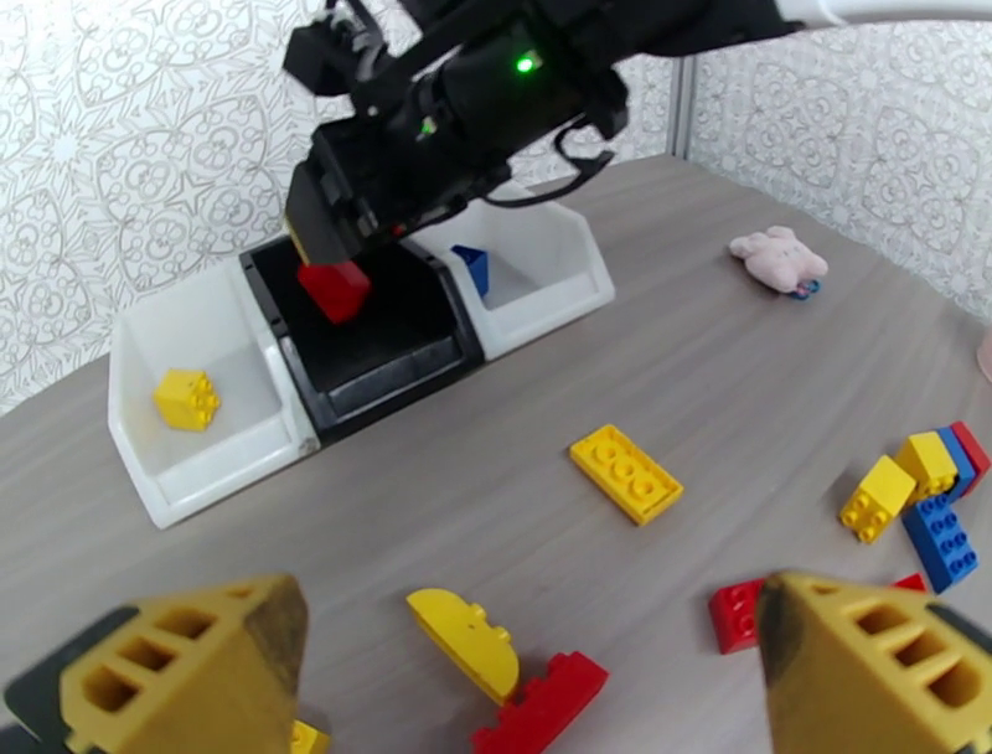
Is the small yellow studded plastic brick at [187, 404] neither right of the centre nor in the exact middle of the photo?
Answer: yes
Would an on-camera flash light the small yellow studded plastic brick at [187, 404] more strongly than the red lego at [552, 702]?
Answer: no
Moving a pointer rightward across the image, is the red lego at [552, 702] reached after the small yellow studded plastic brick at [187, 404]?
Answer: yes
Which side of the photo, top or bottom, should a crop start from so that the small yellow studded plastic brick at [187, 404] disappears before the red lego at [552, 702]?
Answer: top
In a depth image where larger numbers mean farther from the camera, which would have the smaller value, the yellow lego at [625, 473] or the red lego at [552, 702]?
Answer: the red lego
